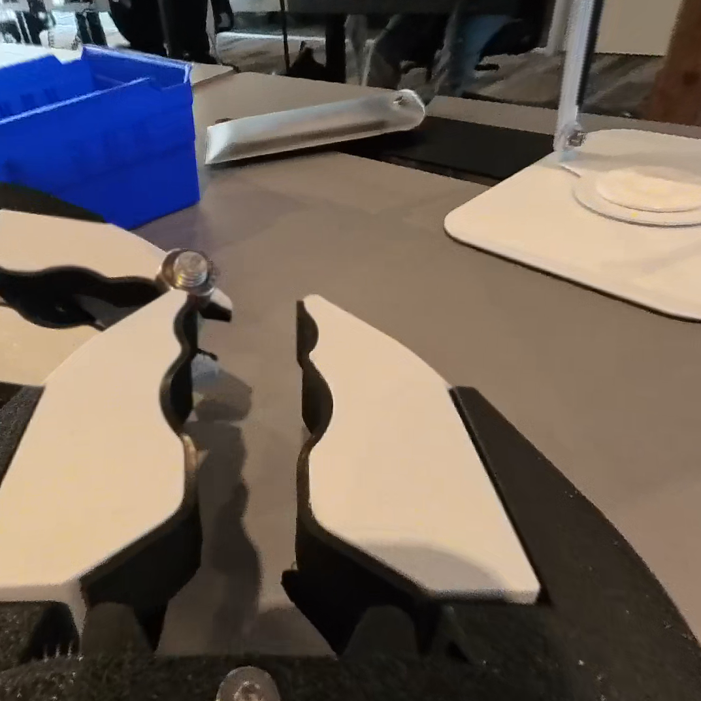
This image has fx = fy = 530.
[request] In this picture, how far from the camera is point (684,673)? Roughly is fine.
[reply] About 6 centimetres
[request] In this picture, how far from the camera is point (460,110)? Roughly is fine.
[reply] About 55 centimetres
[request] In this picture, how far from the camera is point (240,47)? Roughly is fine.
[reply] About 476 centimetres
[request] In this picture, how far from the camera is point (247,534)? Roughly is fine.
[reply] About 19 centimetres
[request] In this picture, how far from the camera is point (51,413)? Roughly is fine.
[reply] About 8 centimetres
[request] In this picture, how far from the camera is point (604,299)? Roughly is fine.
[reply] About 31 centimetres
